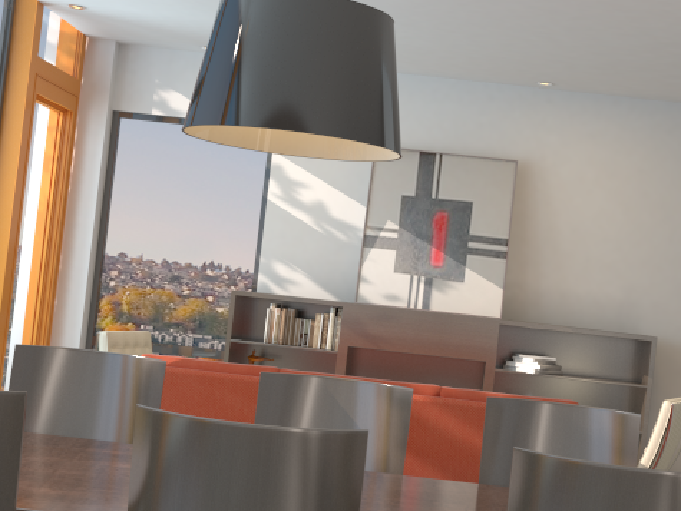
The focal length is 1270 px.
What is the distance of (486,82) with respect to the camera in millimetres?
10727

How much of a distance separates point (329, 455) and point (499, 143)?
27.7 ft

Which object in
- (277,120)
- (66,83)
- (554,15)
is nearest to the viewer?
(277,120)

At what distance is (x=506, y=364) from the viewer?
10056 millimetres

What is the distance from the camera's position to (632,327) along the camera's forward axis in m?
10.5

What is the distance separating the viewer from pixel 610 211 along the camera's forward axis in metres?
10.6

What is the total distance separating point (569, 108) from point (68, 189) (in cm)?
428

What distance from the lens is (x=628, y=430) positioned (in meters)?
3.84

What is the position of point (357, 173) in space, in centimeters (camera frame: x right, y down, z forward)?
(15, -69, 1080)

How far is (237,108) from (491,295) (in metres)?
7.45

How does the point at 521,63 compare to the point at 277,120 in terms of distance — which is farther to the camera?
the point at 521,63

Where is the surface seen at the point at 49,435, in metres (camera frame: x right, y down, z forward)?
(-0.87, 0.54, 3.88)

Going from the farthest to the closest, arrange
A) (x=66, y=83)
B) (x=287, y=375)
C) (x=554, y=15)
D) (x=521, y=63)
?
1. (x=66, y=83)
2. (x=521, y=63)
3. (x=554, y=15)
4. (x=287, y=375)

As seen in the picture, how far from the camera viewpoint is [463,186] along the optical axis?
415 inches

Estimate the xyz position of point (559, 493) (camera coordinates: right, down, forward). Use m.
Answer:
(0.42, 0.46, 2.43)

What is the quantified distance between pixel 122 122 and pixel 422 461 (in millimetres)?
6036

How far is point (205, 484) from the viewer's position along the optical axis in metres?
2.47

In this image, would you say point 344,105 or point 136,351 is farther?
point 136,351

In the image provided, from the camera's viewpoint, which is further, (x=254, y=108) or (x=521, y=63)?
(x=521, y=63)

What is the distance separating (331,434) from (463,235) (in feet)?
26.4

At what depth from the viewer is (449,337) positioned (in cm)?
1000

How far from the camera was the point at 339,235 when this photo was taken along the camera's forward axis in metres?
10.8

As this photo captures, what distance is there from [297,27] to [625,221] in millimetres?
7928
